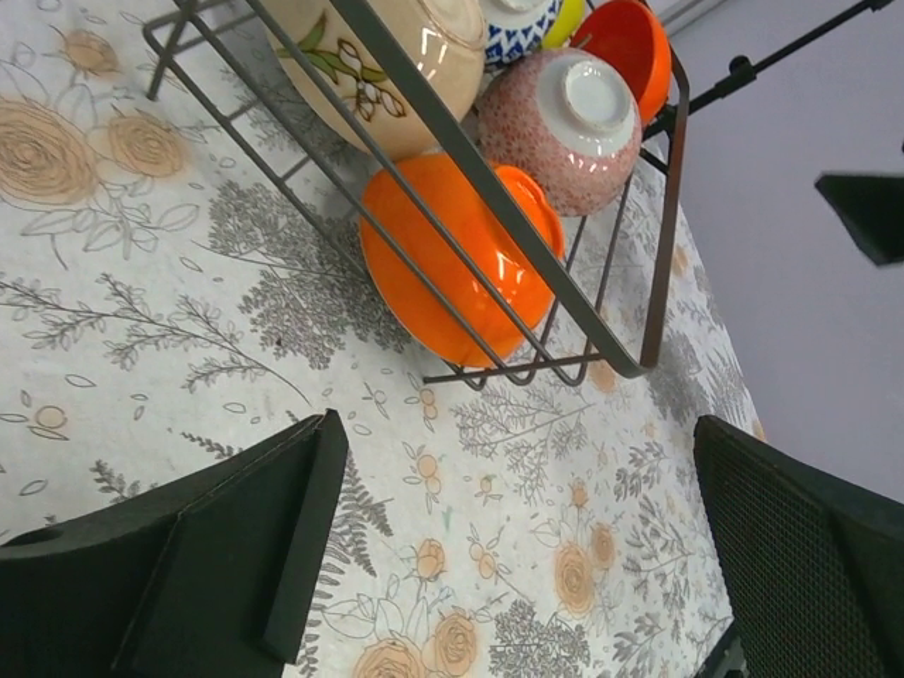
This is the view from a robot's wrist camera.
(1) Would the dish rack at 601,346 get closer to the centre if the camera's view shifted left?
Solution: no
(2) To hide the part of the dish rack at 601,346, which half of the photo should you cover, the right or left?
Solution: right
